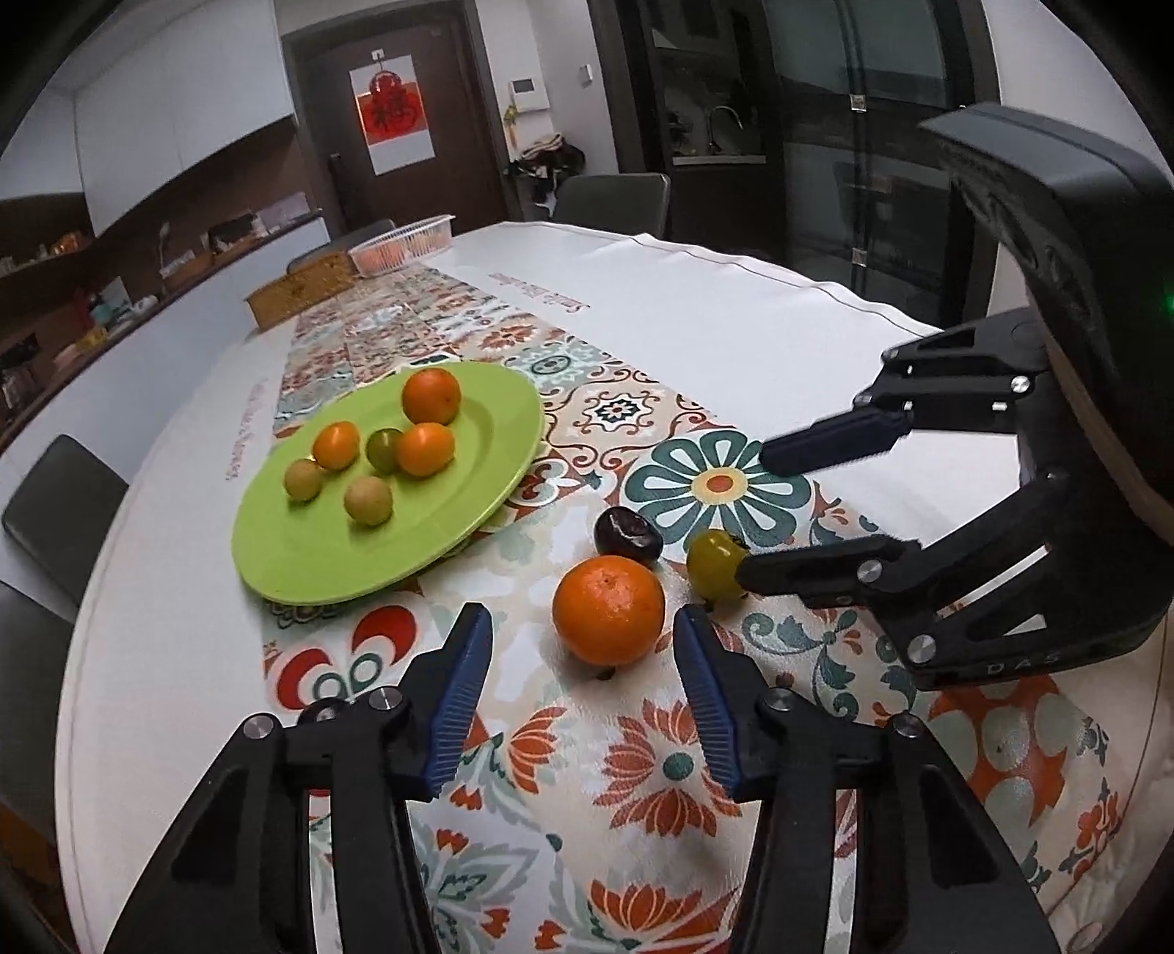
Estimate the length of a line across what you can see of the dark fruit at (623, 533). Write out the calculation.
Physical size ≈ 2.8 cm
Endpoints: (594, 527), (663, 541)
Apparent size = √((663 − 594)² + (541 − 527)²) = 70 px
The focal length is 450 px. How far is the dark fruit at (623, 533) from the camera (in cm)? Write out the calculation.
Depth = focal length × physical size ÷ apparent size = 450 × 2.8 ÷ 70 = 18.0 cm
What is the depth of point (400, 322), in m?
0.521
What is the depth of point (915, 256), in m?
0.865
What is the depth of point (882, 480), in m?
0.202
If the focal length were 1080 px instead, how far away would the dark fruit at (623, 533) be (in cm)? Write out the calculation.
Depth = focal length × physical size ÷ apparent size = 1080 × 2.8 ÷ 70 = 43.2 cm
